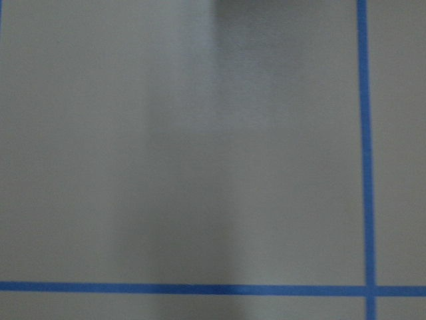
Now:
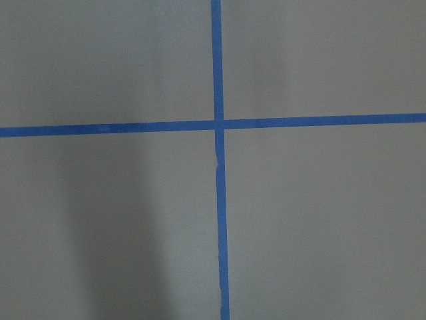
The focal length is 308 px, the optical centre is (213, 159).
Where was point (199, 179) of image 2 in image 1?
out of view
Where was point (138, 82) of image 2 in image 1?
[281, 240]
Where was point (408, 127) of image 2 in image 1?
out of view
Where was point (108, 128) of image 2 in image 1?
[247, 288]
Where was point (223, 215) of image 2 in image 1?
out of view
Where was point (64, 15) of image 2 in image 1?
[208, 170]
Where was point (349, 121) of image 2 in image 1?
out of view
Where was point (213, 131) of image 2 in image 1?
[363, 297]
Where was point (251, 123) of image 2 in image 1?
[408, 290]
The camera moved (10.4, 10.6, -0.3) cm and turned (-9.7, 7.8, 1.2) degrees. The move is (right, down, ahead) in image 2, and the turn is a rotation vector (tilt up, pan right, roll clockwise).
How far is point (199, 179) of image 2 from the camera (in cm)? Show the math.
Match in image 1: out of view, so can't triangulate
Depth ≈ 33.5 cm
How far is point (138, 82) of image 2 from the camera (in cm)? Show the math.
Match in image 1: (281, 240)
Lens distortion: small
With the camera's turn undone = (281, 240) rotated by (9.7, -7.8, -1.2) degrees = (238, 184)
Disparity in y = 184 - 82 = 102 px
Pixels from centre = 184 - 159 = 25 px
Depth = (focal length · move down - pixels from centre · move ahead) / disparity = (308 · 10.6 - 25 · (-0.3)) / 102 = (3264.8 - (-7.5)) / 102 = 3272.3 / 102 = 32.1 cm
